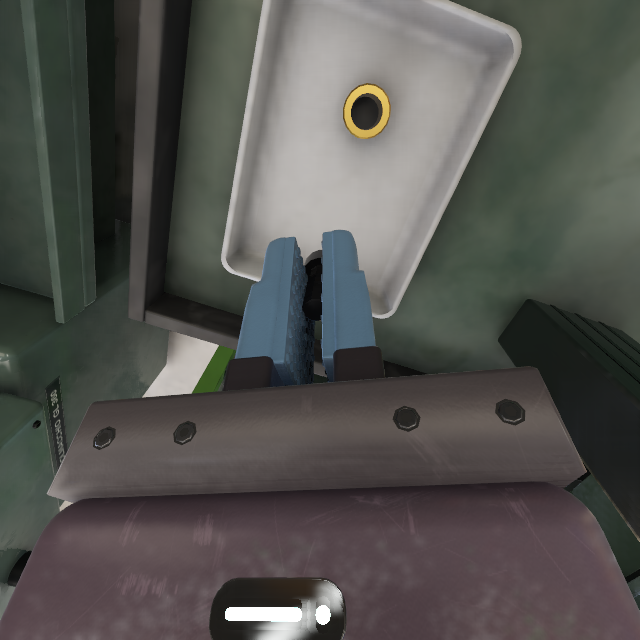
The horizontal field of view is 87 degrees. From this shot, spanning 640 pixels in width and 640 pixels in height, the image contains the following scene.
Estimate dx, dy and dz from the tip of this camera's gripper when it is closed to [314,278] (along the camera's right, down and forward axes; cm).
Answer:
(-0.1, 0.2, -0.5)

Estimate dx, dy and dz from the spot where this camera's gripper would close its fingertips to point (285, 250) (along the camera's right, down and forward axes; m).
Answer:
(-0.011, -0.005, -0.018)

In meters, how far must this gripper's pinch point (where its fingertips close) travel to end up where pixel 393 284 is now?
0.11

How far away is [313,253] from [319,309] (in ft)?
0.12

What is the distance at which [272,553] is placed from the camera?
51 millimetres

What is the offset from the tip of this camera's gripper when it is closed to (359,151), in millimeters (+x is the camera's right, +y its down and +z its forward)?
(24, -81, 69)

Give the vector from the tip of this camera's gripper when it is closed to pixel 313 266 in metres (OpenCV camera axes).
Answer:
(-0.002, -0.004, 0.006)

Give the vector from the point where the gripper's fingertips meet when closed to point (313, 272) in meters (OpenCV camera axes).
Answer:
(-0.002, -0.001, 0.002)

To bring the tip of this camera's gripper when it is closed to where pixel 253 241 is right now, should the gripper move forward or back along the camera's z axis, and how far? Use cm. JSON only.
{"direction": "forward", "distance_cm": 10.0}

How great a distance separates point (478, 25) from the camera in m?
0.15

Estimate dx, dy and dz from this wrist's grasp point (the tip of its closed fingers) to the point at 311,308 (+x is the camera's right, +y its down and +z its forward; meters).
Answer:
(-0.002, 0.014, -0.018)

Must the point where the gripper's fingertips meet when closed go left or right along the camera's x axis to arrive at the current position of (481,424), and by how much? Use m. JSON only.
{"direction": "right", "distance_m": 0.029}

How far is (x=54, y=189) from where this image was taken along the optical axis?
0.51 metres

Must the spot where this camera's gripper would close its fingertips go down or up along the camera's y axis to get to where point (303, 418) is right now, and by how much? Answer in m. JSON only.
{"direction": "down", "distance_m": 0.037}

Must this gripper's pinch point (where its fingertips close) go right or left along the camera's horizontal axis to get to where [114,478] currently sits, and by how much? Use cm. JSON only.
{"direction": "left", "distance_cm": 3.8}

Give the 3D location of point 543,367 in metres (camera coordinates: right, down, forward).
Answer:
(0.137, 0.029, 0.207)

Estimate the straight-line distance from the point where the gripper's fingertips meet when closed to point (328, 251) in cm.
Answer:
2.3

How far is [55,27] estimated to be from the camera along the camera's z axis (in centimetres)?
43.5
